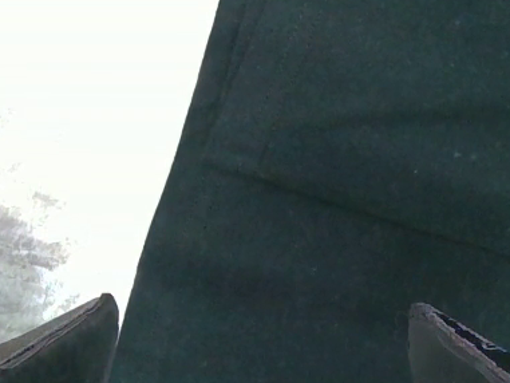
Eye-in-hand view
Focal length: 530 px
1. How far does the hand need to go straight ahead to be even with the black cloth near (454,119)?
10.1 cm
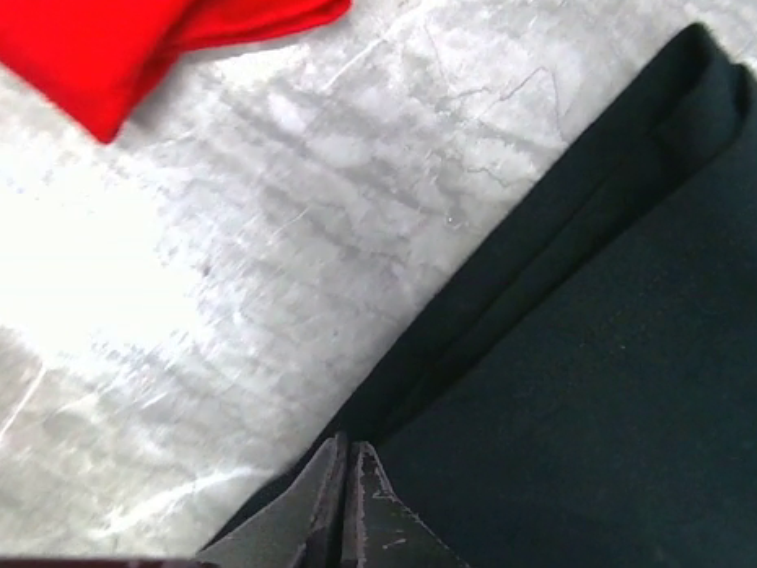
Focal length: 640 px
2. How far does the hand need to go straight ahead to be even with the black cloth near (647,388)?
2.6 cm
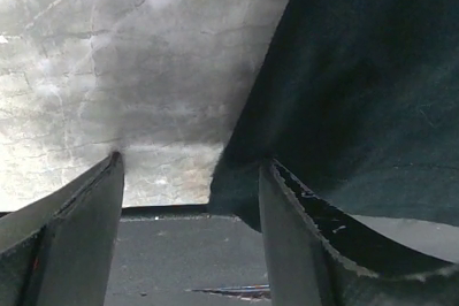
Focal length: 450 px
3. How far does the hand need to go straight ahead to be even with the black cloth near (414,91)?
0.6 cm
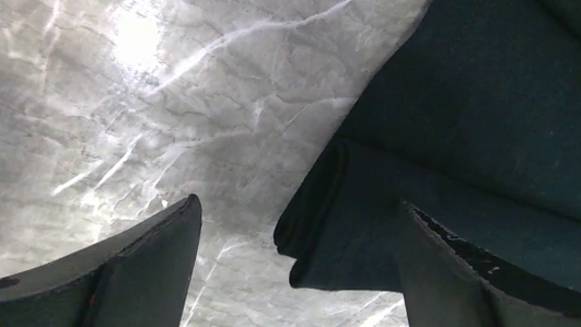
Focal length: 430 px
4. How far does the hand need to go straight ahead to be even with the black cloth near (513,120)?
2.9 cm
